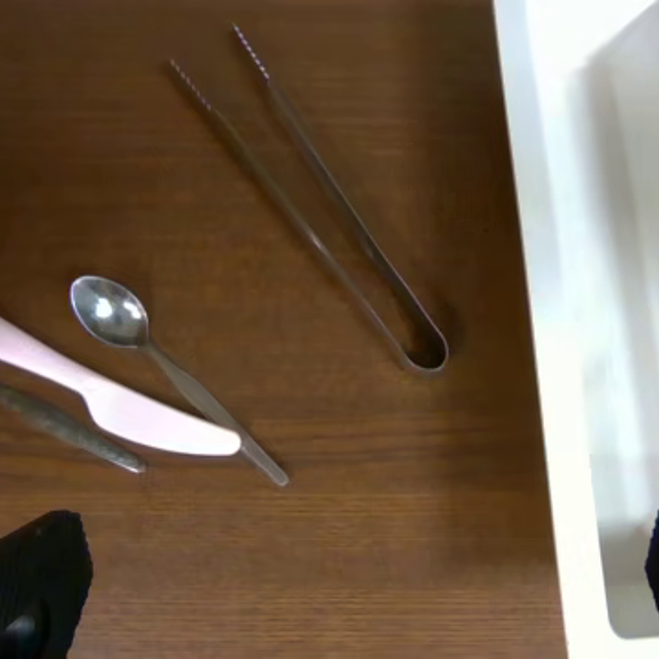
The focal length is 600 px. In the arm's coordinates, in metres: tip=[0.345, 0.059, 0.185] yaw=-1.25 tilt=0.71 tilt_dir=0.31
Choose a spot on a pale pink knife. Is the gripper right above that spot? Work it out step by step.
Pale pink knife: at (129, 414)
Going straight down, the gripper lands at: (366, 503)
Error right in the image ≈ -0.115 m
Error up in the image ≈ 0.039 m
Image right, in the arm's axes = (cos(yaw), sin(yaw)) = (cos(-1.25), sin(-1.25)) = (0.315, -0.949)
Image up, in the arm's axes = (-sin(yaw), cos(yaw)) = (0.949, 0.315)
Move = error right · image right + error up · image up = -0.115 · (0.315, -0.949) + 0.039 · (0.949, 0.315) = (0.001, 0.121) m
Target = tip + move = (0.345, 0.059) + (0.001, 0.121) = (0.346, 0.180) m
Length of the move = √(0.001² + 0.121²) = 0.121 m
Lined up (within 0.02 m)? 0.121 ≥ 0.02, so no
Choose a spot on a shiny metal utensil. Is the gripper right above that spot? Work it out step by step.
Shiny metal utensil: at (427, 359)
Going straight down, the gripper lands at: (366, 503)
Error right in the image ≈ 0.030 m
Error up in the image ≈ 0.070 m
Image right, in the arm's axes = (cos(yaw), sin(yaw)) = (cos(-1.25), sin(-1.25)) = (0.315, -0.949)
Image up, in the arm's axes = (-sin(yaw), cos(yaw)) = (0.949, 0.315)
Move = error right · image right + error up · image up = 0.030 · (0.315, -0.949) + 0.070 · (0.949, 0.315) = (0.076, -0.006) m
Target = tip + move = (0.345, 0.059) + (0.076, -0.006) = (0.421, 0.053) m
Length of the move = √(0.076² + (-0.006)²) = 0.076 m
Lined up (within 0.02 m)? 0.076 ≥ 0.02, so no
